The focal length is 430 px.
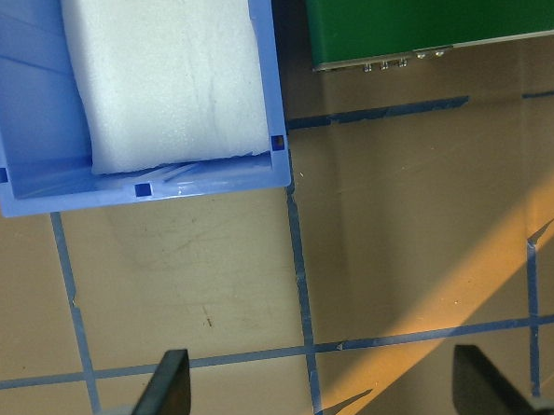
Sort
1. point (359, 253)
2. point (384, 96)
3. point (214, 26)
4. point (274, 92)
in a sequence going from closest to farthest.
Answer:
point (274, 92) < point (214, 26) < point (384, 96) < point (359, 253)

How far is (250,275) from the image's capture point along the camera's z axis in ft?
1.455

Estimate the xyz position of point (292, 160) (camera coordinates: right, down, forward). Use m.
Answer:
(0.015, -0.046, 0.423)

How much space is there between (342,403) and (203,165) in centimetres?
29.7

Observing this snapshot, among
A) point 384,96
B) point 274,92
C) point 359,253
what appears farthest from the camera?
point 359,253

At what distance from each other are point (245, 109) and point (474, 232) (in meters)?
0.259

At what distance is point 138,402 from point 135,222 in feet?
1.107

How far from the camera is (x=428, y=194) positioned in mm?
428

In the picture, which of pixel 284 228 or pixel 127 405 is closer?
pixel 284 228

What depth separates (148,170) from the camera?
0.389 m

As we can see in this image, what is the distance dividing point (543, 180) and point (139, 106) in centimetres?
39.4

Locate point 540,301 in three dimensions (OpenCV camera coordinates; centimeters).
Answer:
(27.6, 9.9, 44.8)

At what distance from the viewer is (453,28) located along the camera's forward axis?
0.338 m

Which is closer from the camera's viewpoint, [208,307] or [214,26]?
[214,26]

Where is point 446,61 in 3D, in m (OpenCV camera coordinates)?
(0.160, -0.139, 0.405)

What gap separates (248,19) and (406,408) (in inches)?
16.81

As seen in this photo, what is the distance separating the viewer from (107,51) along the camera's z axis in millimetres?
378

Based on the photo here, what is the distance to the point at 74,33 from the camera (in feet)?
1.232

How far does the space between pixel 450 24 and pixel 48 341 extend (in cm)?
48.7

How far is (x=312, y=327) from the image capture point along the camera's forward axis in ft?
1.486

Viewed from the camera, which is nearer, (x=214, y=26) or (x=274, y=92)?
(x=274, y=92)

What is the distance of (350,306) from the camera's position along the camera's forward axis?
449 millimetres

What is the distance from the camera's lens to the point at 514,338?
17.91 inches
